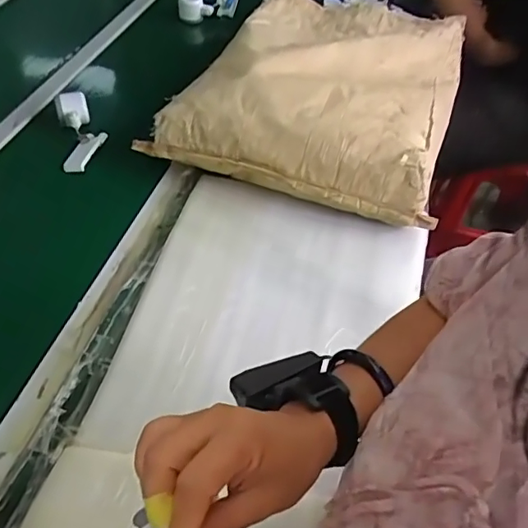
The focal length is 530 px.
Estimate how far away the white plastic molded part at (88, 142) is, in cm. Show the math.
Opposite edges: (73, 91), (83, 172)
Real size: about 14.5 cm
Size in the image = sqrt((83 - 73)^2 + (172 - 91)^2) = 82 px
Depth = focal length * real size / size in the image = 530 * 14.5 / 82 = 93.7 cm
